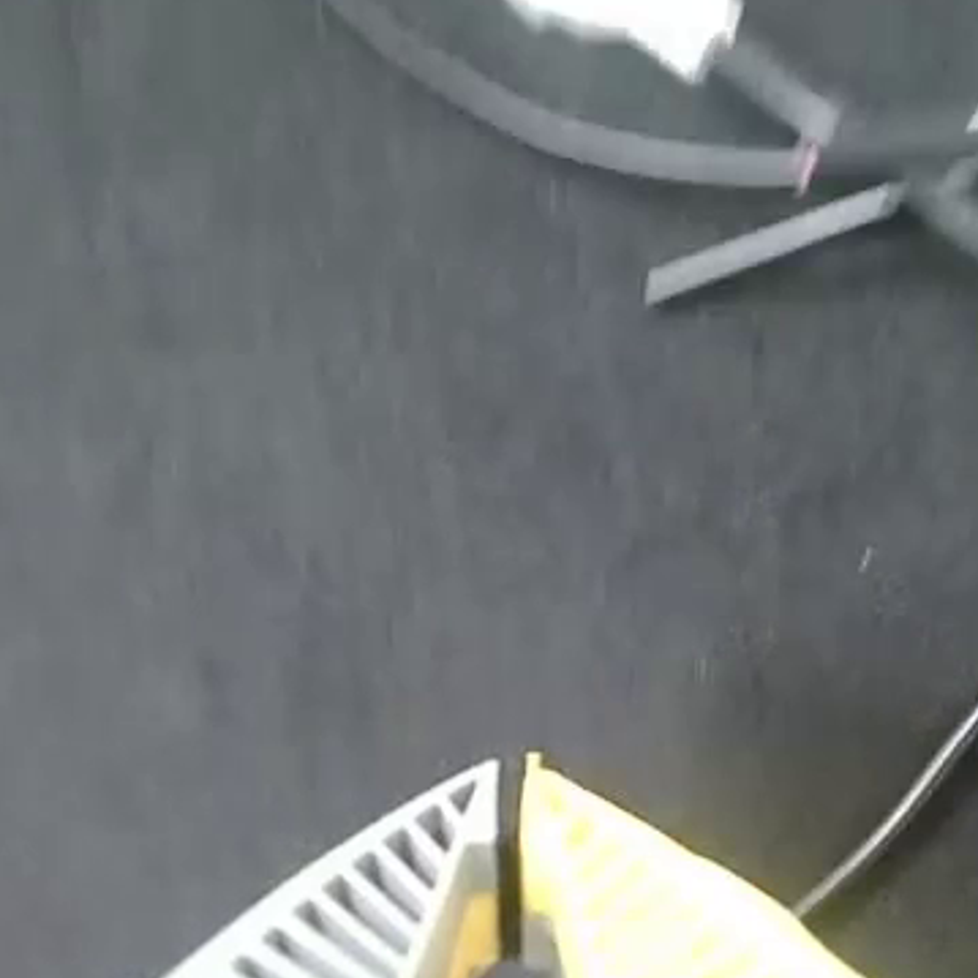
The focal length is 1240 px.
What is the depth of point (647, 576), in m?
0.176
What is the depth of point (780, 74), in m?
0.190
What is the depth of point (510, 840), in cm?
12.4
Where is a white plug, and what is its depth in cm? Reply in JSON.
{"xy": [674, 9], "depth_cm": 19.5}
